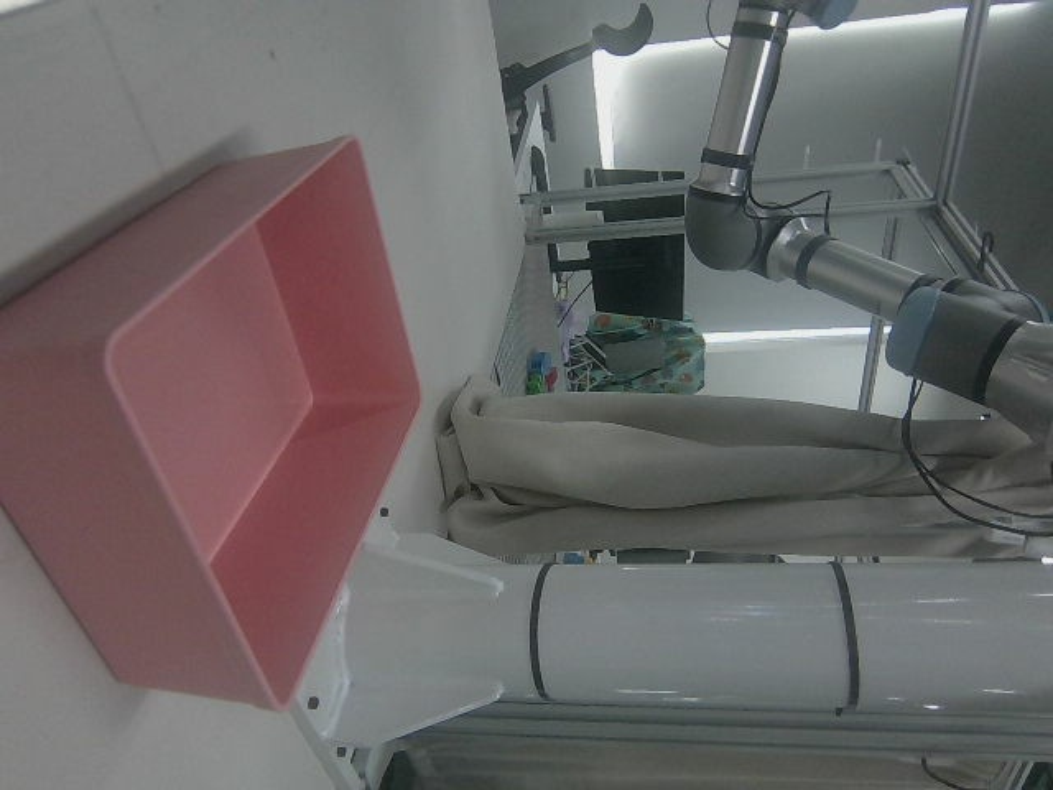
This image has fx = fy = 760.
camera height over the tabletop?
12.4 inches
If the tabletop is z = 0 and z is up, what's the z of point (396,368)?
3.4 inches
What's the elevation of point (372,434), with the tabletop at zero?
2.9 inches
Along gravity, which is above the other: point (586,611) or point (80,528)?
point (586,611)
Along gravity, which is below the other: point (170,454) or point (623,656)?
point (170,454)
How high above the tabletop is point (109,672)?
0.0 inches
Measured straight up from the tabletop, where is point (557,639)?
8.4 inches
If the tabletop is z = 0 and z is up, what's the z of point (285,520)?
1.5 inches
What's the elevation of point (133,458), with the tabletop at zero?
3.6 inches
